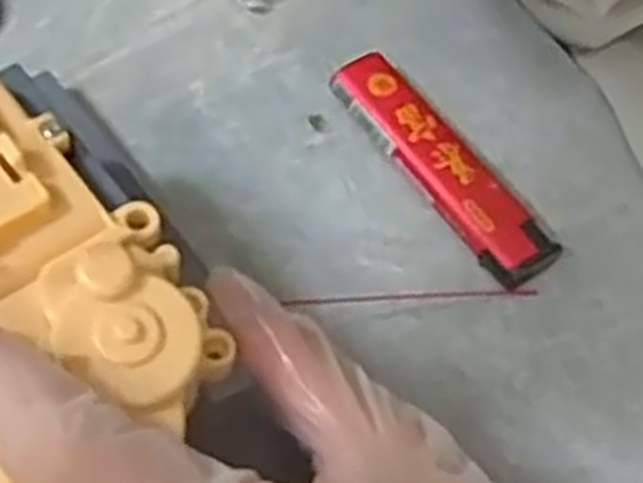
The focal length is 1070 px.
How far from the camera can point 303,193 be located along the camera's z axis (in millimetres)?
296

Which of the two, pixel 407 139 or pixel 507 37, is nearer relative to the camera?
pixel 407 139

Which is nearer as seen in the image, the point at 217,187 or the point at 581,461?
the point at 581,461

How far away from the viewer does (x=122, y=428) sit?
0.18 m

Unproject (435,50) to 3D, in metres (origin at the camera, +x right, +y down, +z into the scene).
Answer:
(0.034, -0.058, 0.330)

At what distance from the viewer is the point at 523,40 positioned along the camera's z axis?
33.6 cm

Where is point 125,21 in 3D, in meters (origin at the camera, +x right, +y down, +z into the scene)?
(-0.059, -0.066, 0.320)

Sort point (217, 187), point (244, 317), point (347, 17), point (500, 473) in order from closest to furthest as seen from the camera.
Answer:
point (244, 317), point (500, 473), point (217, 187), point (347, 17)

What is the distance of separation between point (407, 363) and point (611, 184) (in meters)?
0.08

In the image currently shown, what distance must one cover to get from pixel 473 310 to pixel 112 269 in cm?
11.4

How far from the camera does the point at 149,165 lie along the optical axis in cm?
29.4

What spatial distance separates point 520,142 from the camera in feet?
1.03

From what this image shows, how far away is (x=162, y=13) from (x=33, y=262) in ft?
0.44

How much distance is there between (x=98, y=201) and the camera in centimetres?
22.2

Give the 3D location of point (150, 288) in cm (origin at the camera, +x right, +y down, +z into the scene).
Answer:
(-3.3, 0.9, 20.4)

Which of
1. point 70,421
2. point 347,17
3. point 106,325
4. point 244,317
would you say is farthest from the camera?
point 347,17

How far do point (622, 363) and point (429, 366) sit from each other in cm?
5.0

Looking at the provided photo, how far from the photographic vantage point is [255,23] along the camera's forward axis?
0.33 m

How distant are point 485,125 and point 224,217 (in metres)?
0.08

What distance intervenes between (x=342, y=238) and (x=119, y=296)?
0.327 ft

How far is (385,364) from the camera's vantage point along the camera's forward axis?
0.28 m

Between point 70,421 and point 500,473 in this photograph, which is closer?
point 70,421

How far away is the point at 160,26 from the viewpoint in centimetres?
32.2
